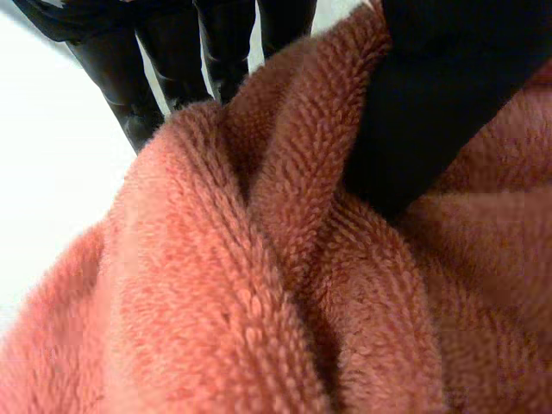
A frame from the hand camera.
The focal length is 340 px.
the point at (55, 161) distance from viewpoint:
45.5 centimetres
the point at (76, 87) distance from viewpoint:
47.5 centimetres
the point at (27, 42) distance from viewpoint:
46.3 centimetres
